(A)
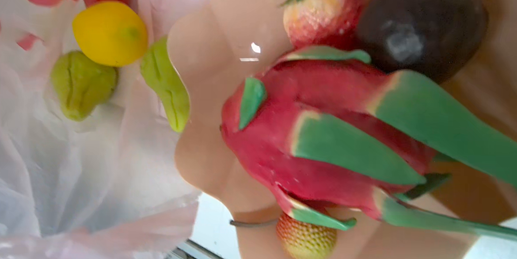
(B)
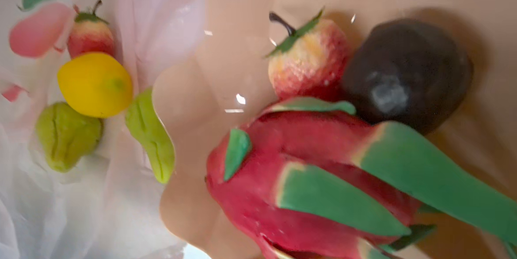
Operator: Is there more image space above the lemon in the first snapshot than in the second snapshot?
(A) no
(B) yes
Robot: A
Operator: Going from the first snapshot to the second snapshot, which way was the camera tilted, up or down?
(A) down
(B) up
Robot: B
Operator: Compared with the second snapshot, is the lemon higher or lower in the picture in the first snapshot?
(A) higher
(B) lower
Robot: A
